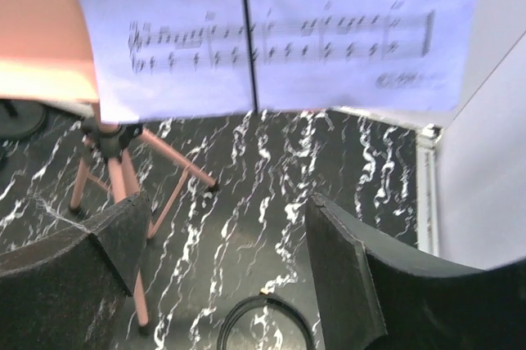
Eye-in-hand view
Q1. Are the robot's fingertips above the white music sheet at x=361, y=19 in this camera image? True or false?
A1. false

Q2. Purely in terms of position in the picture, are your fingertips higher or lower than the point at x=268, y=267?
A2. higher

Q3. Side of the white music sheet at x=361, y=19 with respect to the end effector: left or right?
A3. right

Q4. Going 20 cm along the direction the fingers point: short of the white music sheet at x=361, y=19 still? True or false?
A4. false

